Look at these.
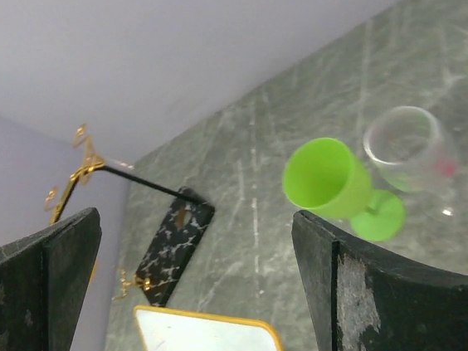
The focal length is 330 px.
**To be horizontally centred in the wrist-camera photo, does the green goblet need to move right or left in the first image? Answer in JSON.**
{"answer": "left"}

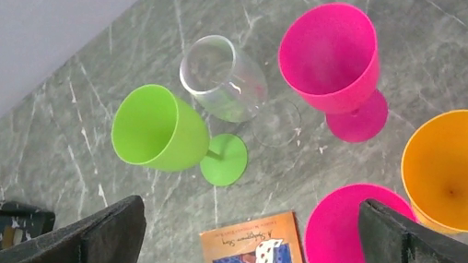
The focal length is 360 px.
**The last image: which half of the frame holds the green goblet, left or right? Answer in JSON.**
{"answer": "left"}

